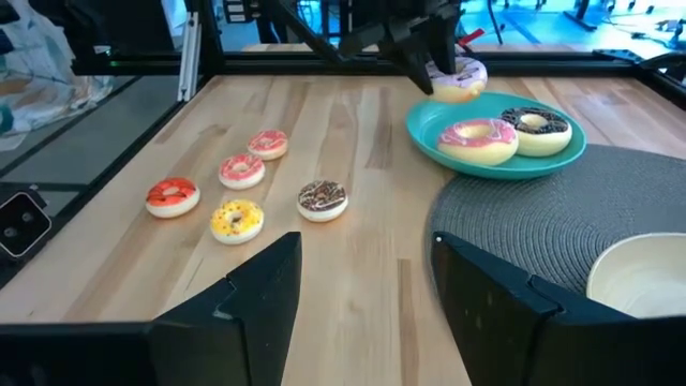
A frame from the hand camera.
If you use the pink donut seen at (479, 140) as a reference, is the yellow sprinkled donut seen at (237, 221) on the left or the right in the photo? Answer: left
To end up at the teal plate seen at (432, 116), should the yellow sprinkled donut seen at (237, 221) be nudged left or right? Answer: right
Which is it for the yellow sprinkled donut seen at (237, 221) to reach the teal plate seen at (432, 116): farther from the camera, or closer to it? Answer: farther
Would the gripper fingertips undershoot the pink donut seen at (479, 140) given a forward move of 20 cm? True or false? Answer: true
